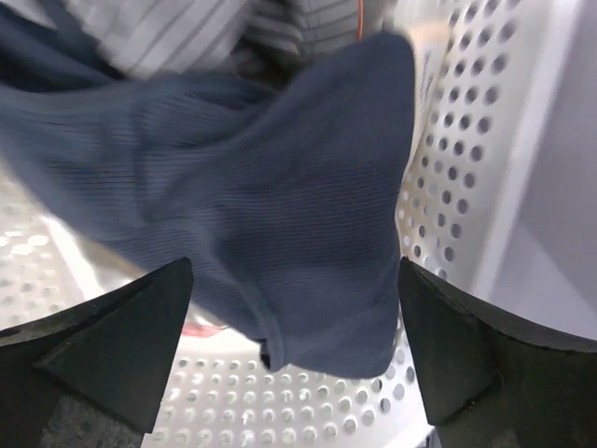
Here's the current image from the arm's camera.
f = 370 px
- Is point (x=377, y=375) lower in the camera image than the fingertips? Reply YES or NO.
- YES.
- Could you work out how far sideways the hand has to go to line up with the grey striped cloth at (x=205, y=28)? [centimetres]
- Roughly 2.8 cm to the left.
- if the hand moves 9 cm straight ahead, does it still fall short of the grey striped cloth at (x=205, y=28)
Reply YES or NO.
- NO
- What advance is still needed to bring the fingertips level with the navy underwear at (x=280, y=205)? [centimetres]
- Still 2.0 cm.
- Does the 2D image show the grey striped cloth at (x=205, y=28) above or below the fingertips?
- In the 2D image, the grey striped cloth at (x=205, y=28) is above the fingertips.
